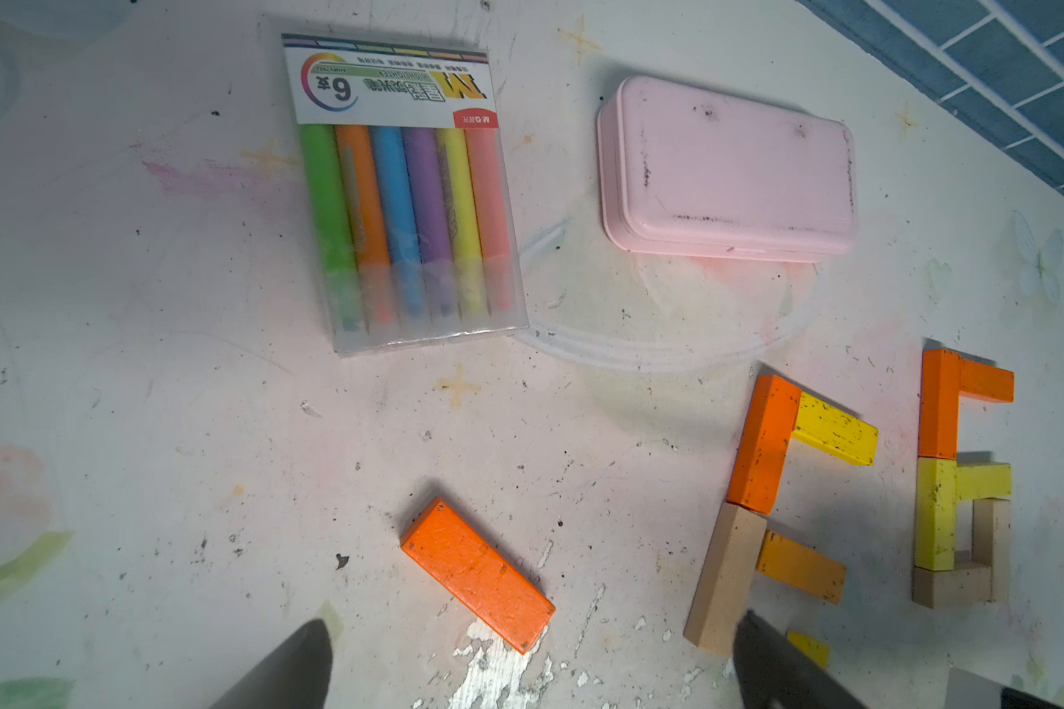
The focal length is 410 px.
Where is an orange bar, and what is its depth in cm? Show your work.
Location: (941, 362)
Opposite edges: (937, 457), (942, 349)
Size in the image = √((942 - 937)² + (457 - 349)²) = 108 px
Actual size ≈ 8.8 cm
Depth = focal length · actual size / size in the image = 410 · 8.8 / 108 = 33.4 cm
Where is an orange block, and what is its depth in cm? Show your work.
Location: (444, 545)
Opposite edges: (417, 520), (542, 630)
Size in the image = √((542 - 417)² + (630 - 520)²) = 167 px
Actual size ≈ 9.0 cm
Depth = focal length · actual size / size in the image = 410 · 9.0 / 167 = 22.1 cm
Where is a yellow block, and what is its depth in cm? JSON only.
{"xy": [827, 428], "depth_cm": 30.3}
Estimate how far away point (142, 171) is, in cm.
17.7
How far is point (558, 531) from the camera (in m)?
0.242
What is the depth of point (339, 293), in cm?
19.1
